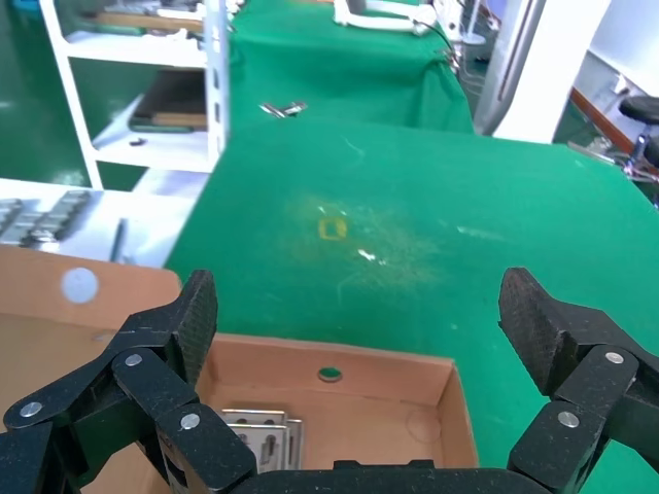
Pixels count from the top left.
Find the depth of pixel 338,224.
(A) 51.6 cm (B) 25.1 cm
(A)
Judging by depth only, is pixel 239,202 nearer to the viewer than pixel 53,256?
(A) Yes (B) No
(B)
What's nearer the camera in this picture, pixel 478,355 or pixel 651,89?
(A) pixel 478,355 (B) pixel 651,89
(A)
Is it pixel 105,416 or pixel 41,369 that's farther from the camera?
(A) pixel 105,416 (B) pixel 41,369
(B)
Based on this photo, what's the distance between pixel 239,202 and pixel 338,224?
(A) 22.3 cm (B) 12.0 cm
(B)
